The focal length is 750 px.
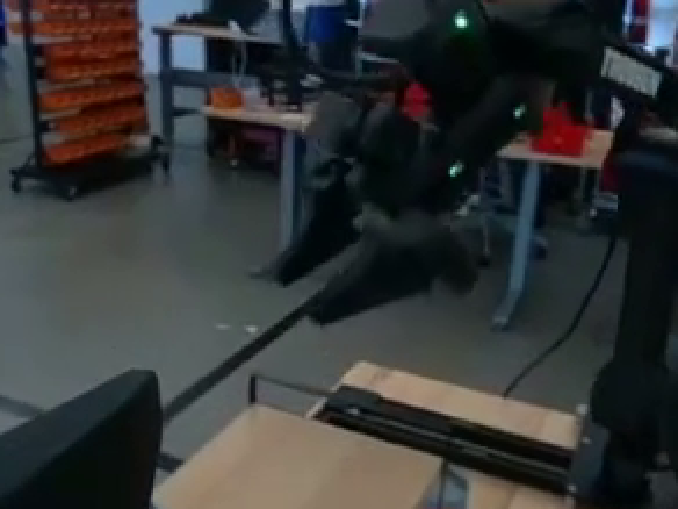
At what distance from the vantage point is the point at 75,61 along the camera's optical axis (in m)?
4.900

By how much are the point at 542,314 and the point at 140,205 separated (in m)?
2.565

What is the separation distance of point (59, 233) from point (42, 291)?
2.518ft

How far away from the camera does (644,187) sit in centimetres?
69.5

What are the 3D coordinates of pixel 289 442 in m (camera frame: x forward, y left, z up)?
(0.679, 0.045, -0.171)

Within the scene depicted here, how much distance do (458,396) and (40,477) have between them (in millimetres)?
1011

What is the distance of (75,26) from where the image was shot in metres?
4.864

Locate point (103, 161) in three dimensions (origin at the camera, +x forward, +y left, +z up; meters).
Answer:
(5.144, 1.587, 0.620)

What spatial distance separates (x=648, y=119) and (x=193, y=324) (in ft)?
8.931

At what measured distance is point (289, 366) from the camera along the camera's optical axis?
291.1cm

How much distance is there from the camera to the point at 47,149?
15.586 feet

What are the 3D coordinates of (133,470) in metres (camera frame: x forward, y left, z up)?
(0.094, 0.026, -0.027)

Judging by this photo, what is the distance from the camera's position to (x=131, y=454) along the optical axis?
9.3cm

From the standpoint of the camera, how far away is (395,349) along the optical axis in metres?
3.084

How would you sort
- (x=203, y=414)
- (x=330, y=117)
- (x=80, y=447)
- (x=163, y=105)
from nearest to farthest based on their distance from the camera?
(x=80, y=447)
(x=330, y=117)
(x=203, y=414)
(x=163, y=105)

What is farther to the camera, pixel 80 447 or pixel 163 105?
pixel 163 105

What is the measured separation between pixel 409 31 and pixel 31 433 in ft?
1.323

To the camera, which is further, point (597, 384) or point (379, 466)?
point (597, 384)

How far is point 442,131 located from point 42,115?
4.708m

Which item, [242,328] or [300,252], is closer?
[300,252]

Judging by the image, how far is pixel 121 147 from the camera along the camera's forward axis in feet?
17.369

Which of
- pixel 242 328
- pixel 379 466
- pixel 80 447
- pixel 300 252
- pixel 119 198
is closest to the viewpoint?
pixel 80 447

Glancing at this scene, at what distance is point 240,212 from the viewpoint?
15.367ft
